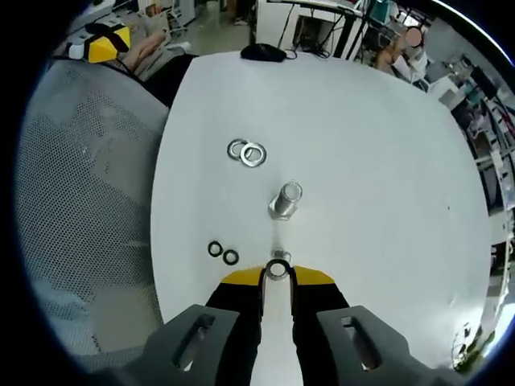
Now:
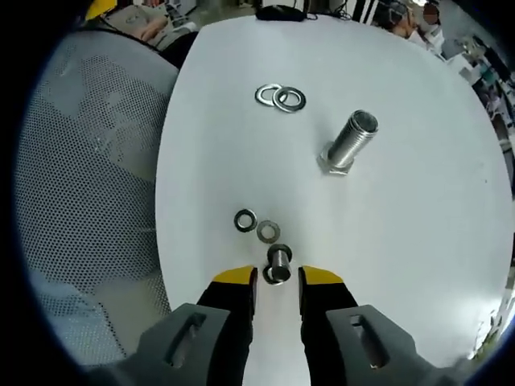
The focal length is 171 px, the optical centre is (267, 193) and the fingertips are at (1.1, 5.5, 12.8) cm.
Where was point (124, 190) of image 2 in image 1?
[112, 203]
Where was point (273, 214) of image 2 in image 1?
[235, 245]
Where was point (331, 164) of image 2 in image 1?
[277, 213]
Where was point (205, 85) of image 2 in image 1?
[189, 132]
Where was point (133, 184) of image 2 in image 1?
[120, 200]
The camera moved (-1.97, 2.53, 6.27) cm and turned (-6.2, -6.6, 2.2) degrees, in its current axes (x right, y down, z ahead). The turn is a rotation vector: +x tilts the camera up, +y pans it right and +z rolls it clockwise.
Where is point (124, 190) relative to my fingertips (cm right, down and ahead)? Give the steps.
Match in image 1: (112, 203)
Lens distortion: too large to triangulate
Depth by eye: about 14.8 cm
Right of the camera: about -17.0 cm
Down from the camera: about -0.4 cm
From the fingertips = (right, down, depth) - fingertips = (-17.0, -0.4, 14.8) - (1.1, 5.5, 12.8) = (-18.1, -5.9, 2.0) cm
Is that point where the fingertips would close? no
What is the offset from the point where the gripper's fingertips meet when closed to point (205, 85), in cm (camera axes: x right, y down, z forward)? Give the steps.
Match in image 1: (189, 132)
Lens distortion: too large to triangulate
Depth by eye: about 18.7 cm
Right of the camera: about -8.5 cm
Down from the camera: about -14.7 cm
From the fingertips = (right, down, depth) - fingertips = (-8.5, -14.7, 18.7) - (1.1, 5.5, 12.8) = (-9.6, -20.2, 5.9) cm
Is that point where the fingertips would close? no
